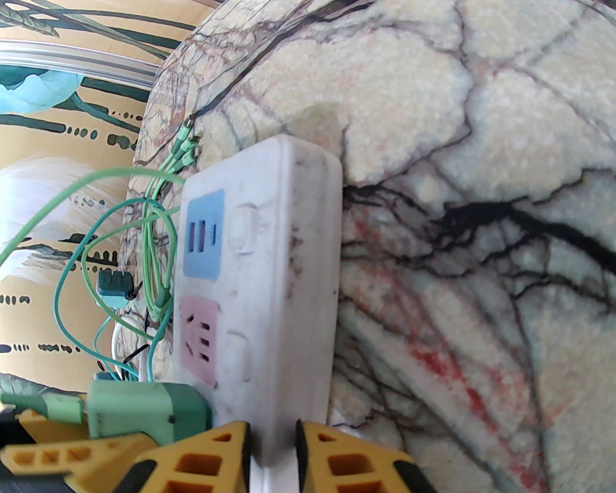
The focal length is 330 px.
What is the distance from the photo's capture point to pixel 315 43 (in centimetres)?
13.0

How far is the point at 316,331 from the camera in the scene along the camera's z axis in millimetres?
98

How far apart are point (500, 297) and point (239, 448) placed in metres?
0.077

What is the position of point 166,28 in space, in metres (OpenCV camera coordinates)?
(-0.147, -0.292, 0.328)

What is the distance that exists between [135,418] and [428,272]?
10.6 centimetres

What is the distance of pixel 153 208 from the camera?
0.270 meters

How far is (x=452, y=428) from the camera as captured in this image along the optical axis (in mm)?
69

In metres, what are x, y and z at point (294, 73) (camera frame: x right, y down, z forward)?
(0.008, -0.086, 0.140)

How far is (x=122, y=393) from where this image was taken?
0.317ft

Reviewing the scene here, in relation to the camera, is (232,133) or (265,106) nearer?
(265,106)

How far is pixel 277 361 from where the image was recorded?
89 millimetres

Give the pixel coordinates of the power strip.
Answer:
(288,269)

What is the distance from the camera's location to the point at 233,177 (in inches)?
4.42

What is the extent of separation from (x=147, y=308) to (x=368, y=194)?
0.226 metres

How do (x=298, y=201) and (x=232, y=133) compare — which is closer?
(x=298, y=201)

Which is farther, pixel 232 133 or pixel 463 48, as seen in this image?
pixel 232 133

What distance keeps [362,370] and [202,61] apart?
0.897ft

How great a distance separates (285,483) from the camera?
0.093 metres
